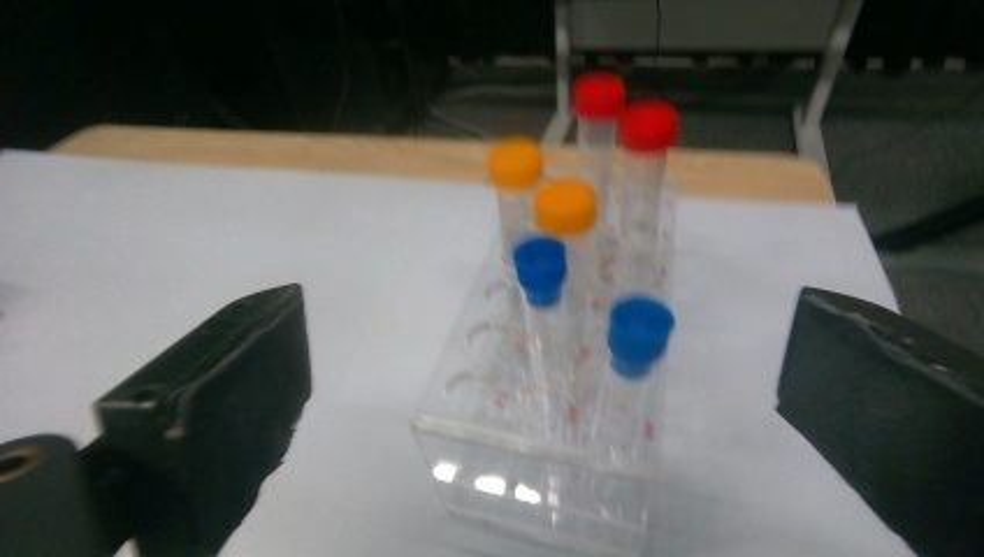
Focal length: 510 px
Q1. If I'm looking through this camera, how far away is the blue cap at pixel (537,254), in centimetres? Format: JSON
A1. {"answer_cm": 15.1}

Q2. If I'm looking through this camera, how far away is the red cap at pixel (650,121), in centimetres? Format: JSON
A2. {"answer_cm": 18.2}

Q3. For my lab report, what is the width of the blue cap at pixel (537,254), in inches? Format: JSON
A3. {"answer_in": 0.5}

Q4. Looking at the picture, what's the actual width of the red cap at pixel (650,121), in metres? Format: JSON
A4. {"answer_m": 0.020}

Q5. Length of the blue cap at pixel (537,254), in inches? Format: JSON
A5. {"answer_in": 0.8}

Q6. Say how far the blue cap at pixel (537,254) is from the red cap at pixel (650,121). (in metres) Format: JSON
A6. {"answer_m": 0.073}

